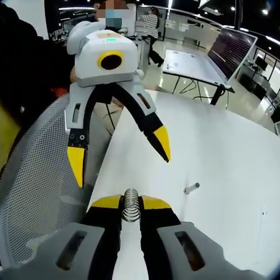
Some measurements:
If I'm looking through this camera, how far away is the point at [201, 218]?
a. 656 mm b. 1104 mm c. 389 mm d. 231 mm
d. 231 mm

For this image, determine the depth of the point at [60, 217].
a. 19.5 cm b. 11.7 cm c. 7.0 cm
a. 19.5 cm

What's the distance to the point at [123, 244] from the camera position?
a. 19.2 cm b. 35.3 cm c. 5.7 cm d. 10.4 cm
a. 19.2 cm

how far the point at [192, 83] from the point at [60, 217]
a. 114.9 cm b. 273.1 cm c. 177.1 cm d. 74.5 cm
b. 273.1 cm

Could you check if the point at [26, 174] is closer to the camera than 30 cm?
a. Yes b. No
a. Yes

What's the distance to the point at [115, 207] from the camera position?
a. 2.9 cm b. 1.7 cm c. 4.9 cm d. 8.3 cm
d. 8.3 cm

